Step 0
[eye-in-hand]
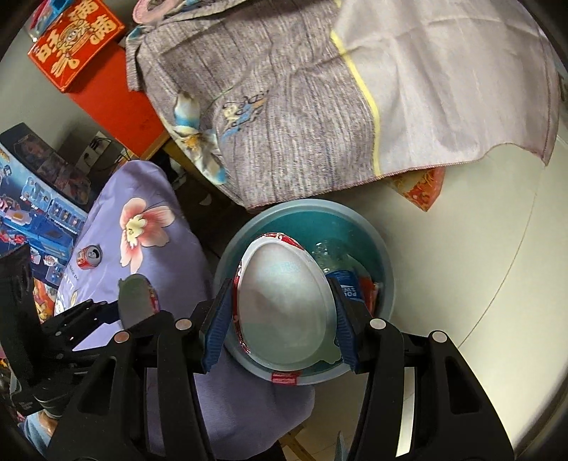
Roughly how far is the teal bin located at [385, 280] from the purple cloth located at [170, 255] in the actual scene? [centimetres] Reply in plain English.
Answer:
The distance of the teal bin located at [385, 280] from the purple cloth located at [170, 255] is about 28.3 cm.
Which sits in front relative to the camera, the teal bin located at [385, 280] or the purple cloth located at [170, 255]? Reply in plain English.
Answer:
From the camera's viewpoint, the closer of the teal bin located at [385, 280] and the purple cloth located at [170, 255] is the teal bin.
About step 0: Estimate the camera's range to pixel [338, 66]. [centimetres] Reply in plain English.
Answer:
From where the picture was taken, pixel [338, 66] is about 28.1 cm away.
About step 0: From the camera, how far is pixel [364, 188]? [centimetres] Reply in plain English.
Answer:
The depth at pixel [364, 188] is 75.9 cm.
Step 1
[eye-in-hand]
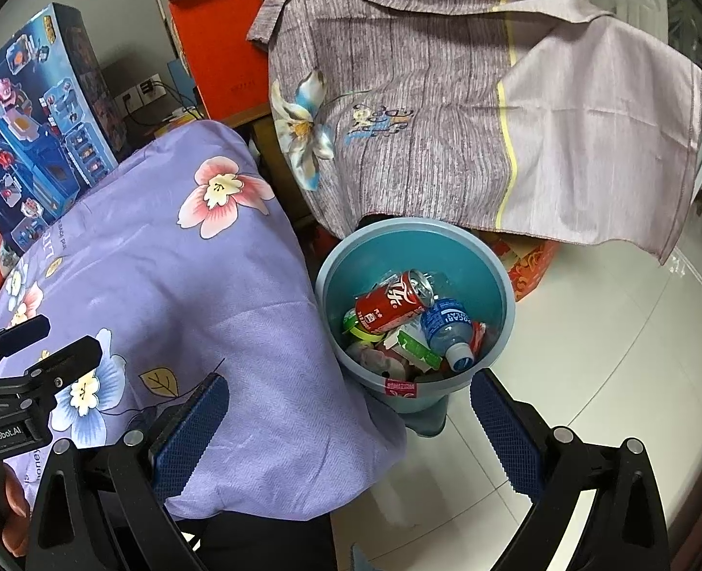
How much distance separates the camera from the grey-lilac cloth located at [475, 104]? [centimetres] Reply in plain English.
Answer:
By my estimate, the grey-lilac cloth located at [475, 104] is 40.9 cm from the camera.
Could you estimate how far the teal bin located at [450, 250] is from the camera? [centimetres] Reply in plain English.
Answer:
The depth of the teal bin located at [450, 250] is 38.8 cm.
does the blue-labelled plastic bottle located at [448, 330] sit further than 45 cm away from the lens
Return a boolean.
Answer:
False
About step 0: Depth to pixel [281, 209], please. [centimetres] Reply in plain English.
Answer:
The range from the camera to pixel [281, 209] is 29.8 cm.
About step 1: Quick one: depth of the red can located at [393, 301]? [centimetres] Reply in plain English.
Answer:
The red can located at [393, 301] appears at a camera distance of 35.5 cm.
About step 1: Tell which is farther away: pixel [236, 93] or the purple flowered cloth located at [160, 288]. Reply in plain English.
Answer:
Comparing the purple flowered cloth located at [160, 288] and pixel [236, 93], the more distant object is pixel [236, 93].
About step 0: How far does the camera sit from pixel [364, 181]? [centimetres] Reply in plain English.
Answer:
The photo places pixel [364, 181] at a depth of 31.5 cm.
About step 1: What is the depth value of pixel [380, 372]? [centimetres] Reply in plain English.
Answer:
Looking through the camera, pixel [380, 372] is about 37.1 cm away.
